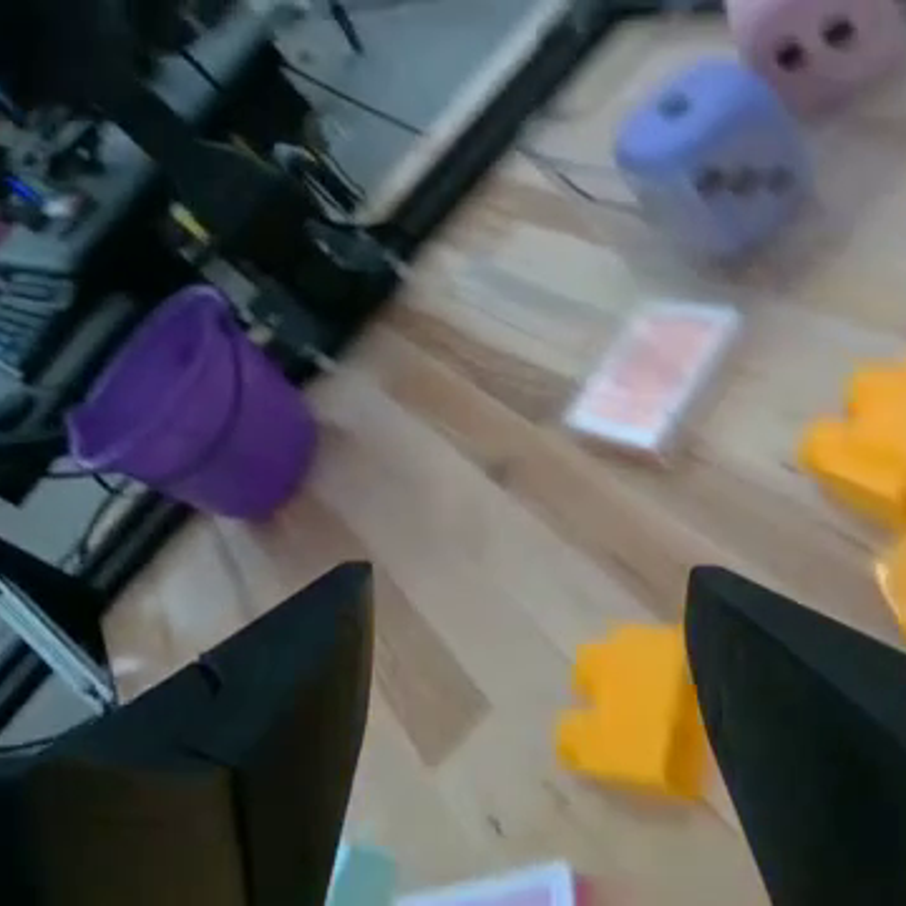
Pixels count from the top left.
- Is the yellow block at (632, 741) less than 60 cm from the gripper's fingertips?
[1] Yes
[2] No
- [1]
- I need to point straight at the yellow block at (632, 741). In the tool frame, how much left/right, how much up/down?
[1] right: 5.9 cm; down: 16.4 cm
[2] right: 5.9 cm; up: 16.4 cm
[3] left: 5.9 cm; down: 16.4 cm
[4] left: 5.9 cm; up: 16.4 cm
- [1]
